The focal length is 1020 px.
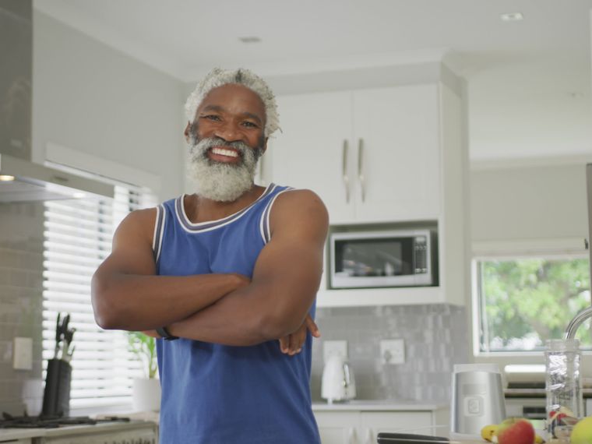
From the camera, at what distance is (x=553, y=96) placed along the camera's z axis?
6.17 m

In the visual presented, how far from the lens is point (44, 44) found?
4.23 m

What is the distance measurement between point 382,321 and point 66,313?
1.77m

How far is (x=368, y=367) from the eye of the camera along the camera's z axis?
541cm

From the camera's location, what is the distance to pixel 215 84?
62.8 inches

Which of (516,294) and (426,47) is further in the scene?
(516,294)

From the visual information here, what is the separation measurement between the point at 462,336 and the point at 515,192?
3.15m

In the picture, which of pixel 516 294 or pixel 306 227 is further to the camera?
pixel 516 294

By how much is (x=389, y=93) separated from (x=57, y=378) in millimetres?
2230

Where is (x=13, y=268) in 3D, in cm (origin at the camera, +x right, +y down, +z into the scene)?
(-111, 18, 402)

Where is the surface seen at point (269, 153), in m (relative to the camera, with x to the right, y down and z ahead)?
(-0.14, -0.36, 5.38)

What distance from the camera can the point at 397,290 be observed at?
5108 millimetres

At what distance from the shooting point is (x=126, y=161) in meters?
4.89

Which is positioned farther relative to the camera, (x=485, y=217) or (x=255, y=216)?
(x=485, y=217)

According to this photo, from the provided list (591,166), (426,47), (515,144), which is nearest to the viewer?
(591,166)

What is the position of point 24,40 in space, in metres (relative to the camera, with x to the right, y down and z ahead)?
(-1.02, -0.68, 3.84)

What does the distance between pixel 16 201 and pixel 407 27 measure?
1.98 m

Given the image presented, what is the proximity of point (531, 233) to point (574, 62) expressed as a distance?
115 inches

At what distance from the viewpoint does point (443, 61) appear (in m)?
5.20

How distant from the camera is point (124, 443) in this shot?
148 inches

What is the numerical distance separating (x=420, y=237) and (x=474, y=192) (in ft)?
10.9

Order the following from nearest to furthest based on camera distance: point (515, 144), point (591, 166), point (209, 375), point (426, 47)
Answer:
point (209, 375), point (591, 166), point (426, 47), point (515, 144)

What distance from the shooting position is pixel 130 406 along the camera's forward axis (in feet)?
16.1
